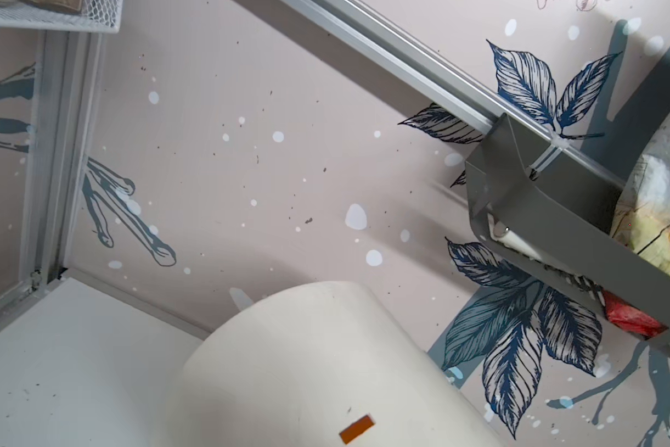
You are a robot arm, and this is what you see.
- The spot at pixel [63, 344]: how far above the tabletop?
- Its height is 0.0 cm.
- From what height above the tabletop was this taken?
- The camera is at 39.9 cm.
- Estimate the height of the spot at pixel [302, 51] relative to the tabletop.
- It's 36.1 cm up.
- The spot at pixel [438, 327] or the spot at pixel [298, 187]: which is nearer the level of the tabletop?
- The spot at pixel [438, 327] is lower.
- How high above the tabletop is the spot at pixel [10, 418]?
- Its height is 0.0 cm.
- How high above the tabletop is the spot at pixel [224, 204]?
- Its height is 16.6 cm.
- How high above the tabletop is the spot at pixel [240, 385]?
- Its height is 20.8 cm.
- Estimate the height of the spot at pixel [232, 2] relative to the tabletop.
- Its height is 36.5 cm.
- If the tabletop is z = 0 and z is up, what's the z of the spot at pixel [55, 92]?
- It's 20.8 cm up.
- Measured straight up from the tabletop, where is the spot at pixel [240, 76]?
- Its height is 30.8 cm.
